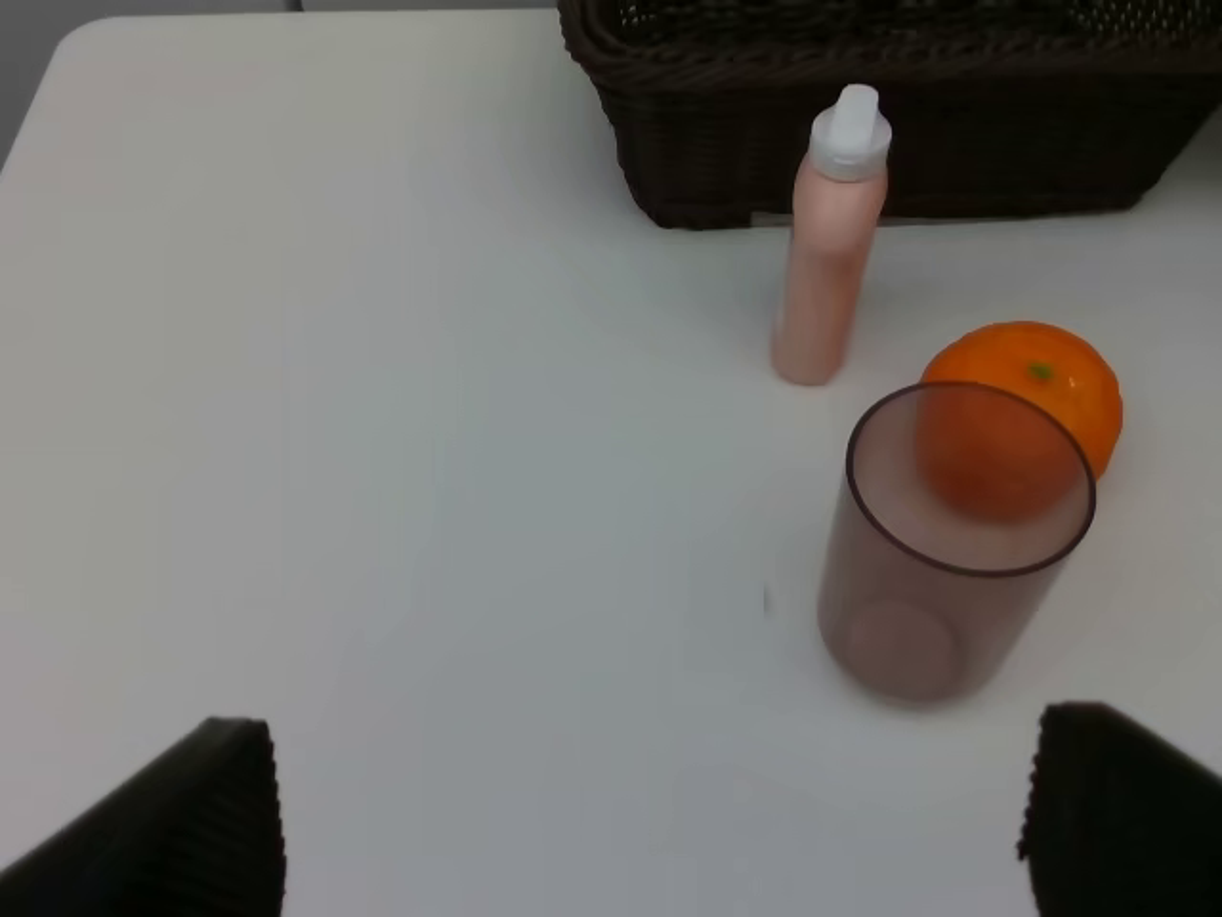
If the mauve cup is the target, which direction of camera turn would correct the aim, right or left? right
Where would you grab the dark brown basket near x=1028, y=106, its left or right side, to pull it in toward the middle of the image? left
